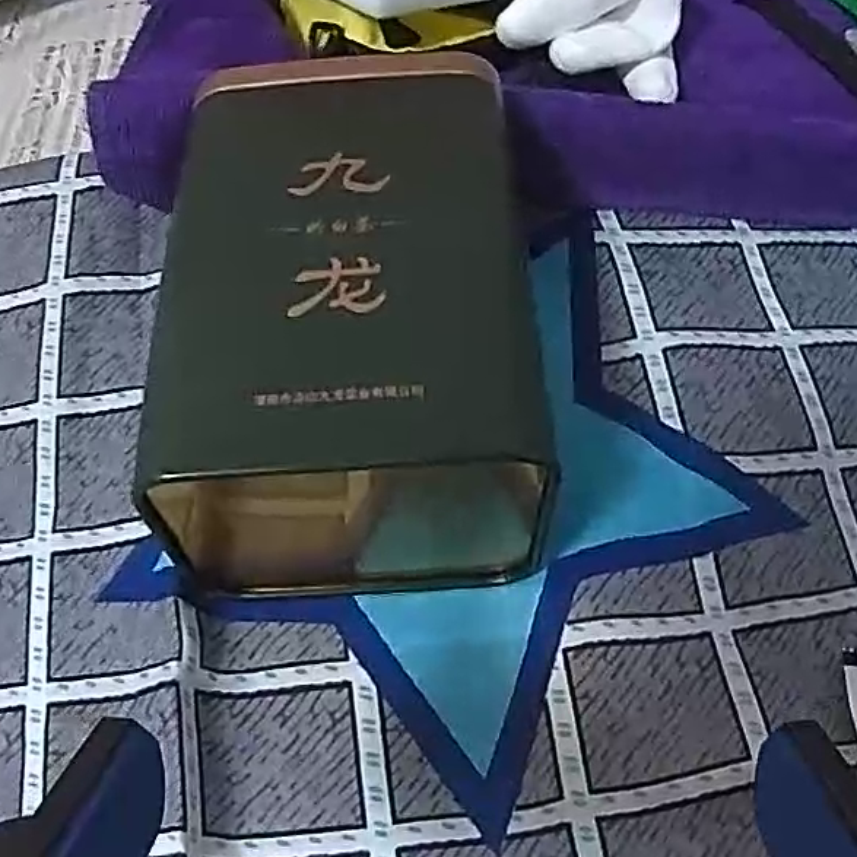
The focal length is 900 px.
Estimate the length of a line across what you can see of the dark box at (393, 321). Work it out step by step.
True size ≈ 7.5 cm
Opposite edges: (154, 337), (531, 313)
Size in pixels = √((531 - 154)² + (337 - 313)²) = 378 px
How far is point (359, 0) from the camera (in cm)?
24.2
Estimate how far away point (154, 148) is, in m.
0.22
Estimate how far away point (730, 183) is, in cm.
25.2
